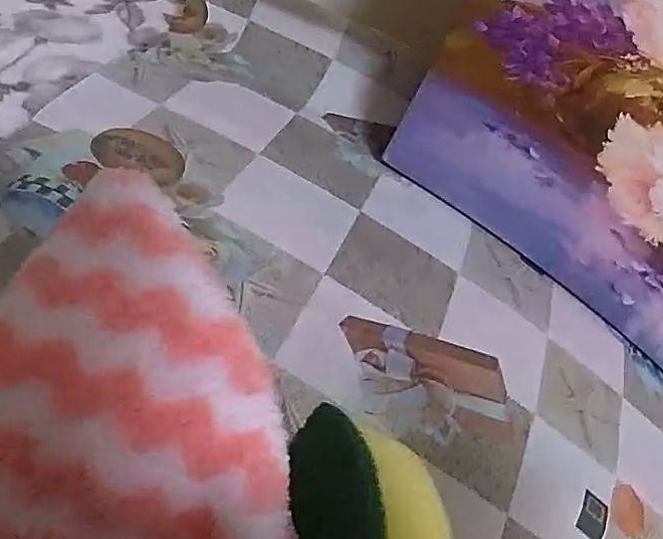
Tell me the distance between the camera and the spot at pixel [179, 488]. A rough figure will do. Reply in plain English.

The depth of the spot at pixel [179, 488] is 101 millimetres.

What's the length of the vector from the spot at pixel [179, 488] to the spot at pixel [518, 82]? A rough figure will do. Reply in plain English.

The real-world distance between the spot at pixel [179, 488] and the spot at pixel [518, 82] is approximately 331 millimetres.

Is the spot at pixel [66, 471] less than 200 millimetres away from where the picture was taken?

Yes.

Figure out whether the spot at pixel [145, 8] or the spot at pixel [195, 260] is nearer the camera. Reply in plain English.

In the depth comparison of the spot at pixel [195, 260] and the spot at pixel [145, 8], the closer one is the spot at pixel [195, 260].

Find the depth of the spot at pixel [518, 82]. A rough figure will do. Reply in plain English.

In this image, the depth of the spot at pixel [518, 82] is roughly 355 millimetres.

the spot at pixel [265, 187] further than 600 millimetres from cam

No.

